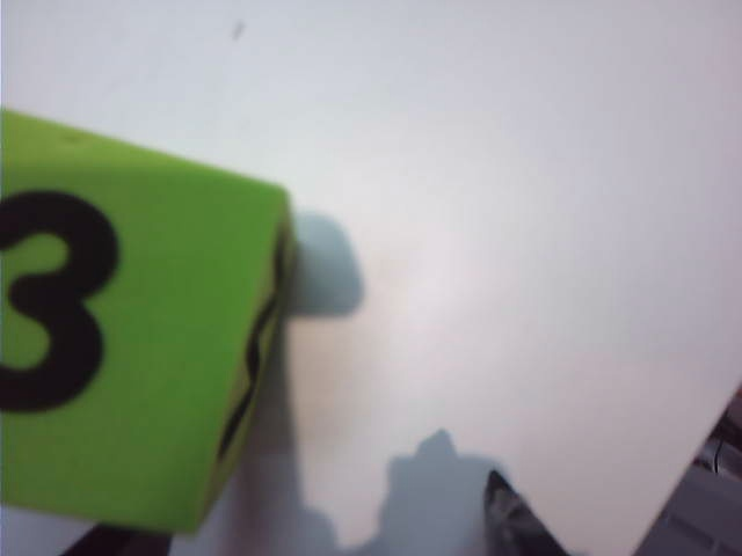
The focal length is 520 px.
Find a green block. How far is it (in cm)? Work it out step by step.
Position in the image: (145, 257)
Edges: (60, 512), (156, 153)
Apparent size = sqrt((156 - 60)^2 + (512 - 153)^2) = 372 px
Actual size: about 4.6 cm
Distance from the camera = focal length * actual size / apparent size = 520 * 4.6 / 372 = 6.4 cm
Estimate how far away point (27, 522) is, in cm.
11.8
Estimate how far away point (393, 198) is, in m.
0.125
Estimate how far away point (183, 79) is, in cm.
11.8
